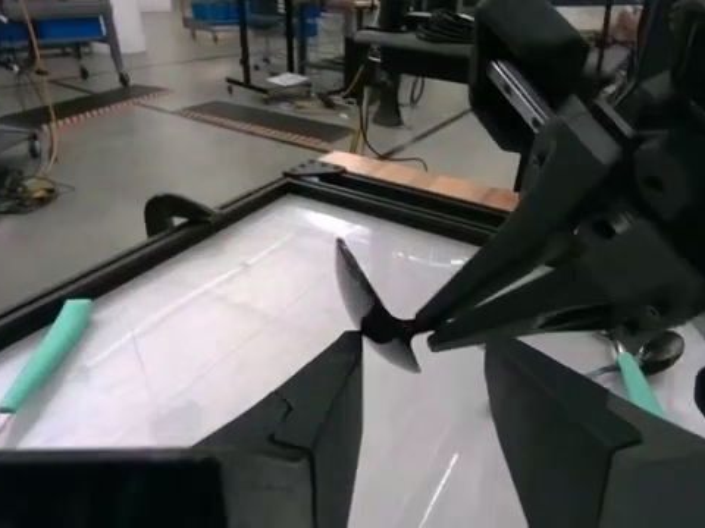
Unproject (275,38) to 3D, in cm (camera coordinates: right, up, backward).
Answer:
(-83.0, 245.0, -523.2)

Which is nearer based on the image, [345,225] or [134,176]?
[345,225]

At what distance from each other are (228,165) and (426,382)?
3.045m

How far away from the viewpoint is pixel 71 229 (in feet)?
7.755

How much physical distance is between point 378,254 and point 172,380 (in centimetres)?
23.6

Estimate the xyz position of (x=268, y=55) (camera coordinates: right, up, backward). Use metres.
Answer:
(-0.873, 2.183, -5.028)

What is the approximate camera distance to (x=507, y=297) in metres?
0.148

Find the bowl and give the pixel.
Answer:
[376, 314]

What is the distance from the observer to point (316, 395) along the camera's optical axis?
73 millimetres

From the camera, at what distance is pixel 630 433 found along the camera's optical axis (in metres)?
0.059

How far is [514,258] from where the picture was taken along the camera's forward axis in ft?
0.490

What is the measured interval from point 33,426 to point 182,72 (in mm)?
5673

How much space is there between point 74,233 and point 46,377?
2.308 m

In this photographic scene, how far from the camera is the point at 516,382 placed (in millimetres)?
84

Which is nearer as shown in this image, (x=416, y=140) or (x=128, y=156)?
(x=128, y=156)

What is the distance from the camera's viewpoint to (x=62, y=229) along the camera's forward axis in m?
2.361

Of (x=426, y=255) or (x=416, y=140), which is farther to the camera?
(x=416, y=140)

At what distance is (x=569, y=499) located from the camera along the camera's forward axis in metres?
0.067
